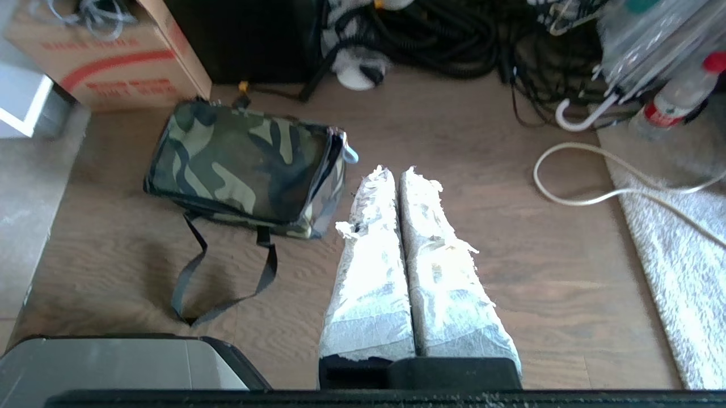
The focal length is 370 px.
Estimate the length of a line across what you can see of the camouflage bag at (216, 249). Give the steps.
Physical size ≈ 42.1 cm
Edges: (186, 322), (272, 117)
Size in pixels = √((272 - 186)² + (322 - 117)²) = 222 px
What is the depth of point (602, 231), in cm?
70.6
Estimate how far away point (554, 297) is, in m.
0.665
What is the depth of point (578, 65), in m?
0.858
